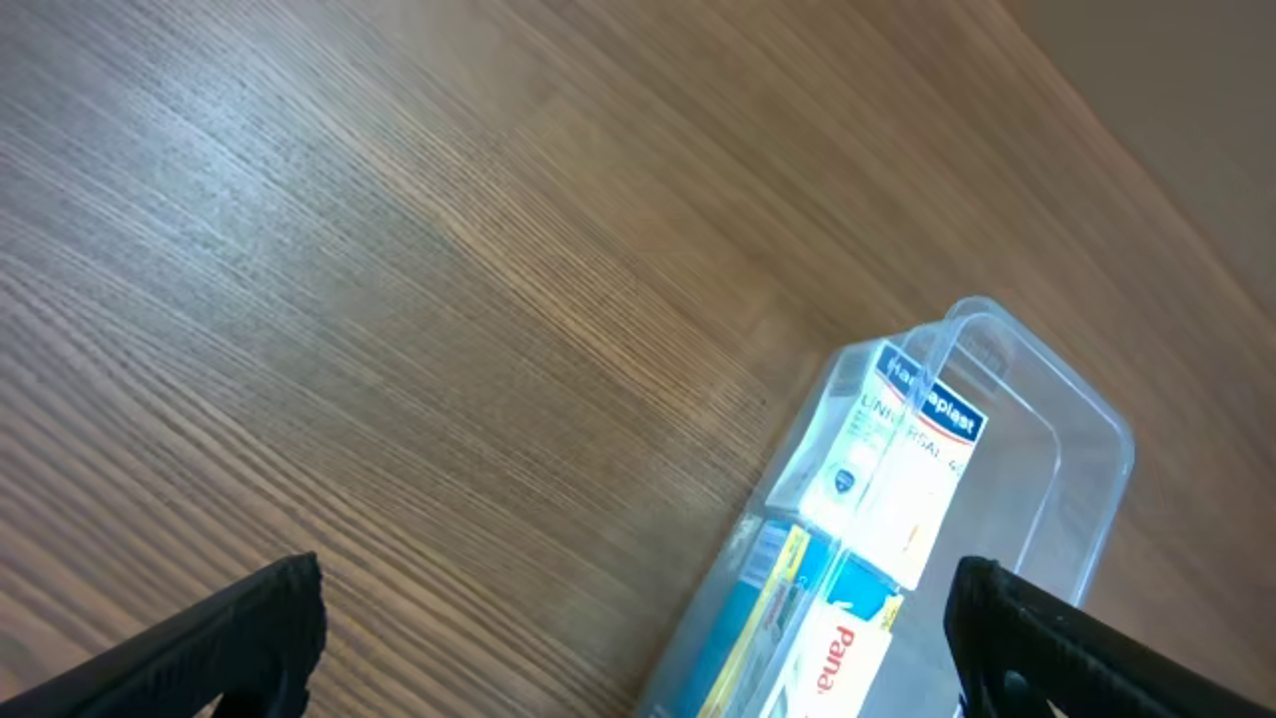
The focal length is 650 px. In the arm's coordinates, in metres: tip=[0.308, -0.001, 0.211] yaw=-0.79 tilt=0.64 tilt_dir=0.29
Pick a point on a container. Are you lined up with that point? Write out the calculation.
Container: pixel (971, 375)
Spot straight below the gripper: (477, 475)
Gap right in the picture: about 0.249 m
Gap up in the picture: about 0.051 m
Picture right, in the arm's axes = (cos(yaw), sin(yaw)) = (cos(-0.79), sin(-0.79)) = (0.704, -0.710)
Picture up, in the arm's axes = (-sin(yaw), cos(yaw)) = (0.710, 0.704)
Move = gap right * picture right + gap up * picture up = 0.249 * (0.704, -0.710) + 0.051 * (0.710, 0.704) = (0.212, -0.141) m
Target = tip + move = (0.308, -0.001) + (0.212, -0.141) = (0.520, -0.142) m
Distance to move = sqrt(0.212^2 + (-0.141)^2) = 0.255 m
Lined up (within 0.02 m)? 0.255 >= 0.02, so no
